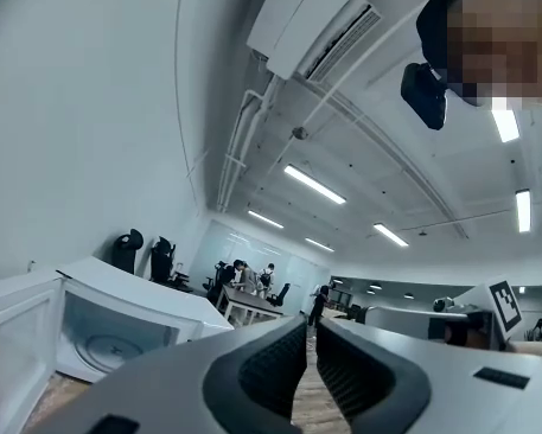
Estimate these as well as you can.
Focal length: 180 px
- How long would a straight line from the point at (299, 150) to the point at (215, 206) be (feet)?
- 9.9 feet
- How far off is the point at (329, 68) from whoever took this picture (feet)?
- 4.5 feet
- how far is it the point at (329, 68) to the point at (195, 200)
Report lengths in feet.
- 11.3 feet
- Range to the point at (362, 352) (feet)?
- 0.2 feet
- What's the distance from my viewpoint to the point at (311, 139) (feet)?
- 9.8 feet
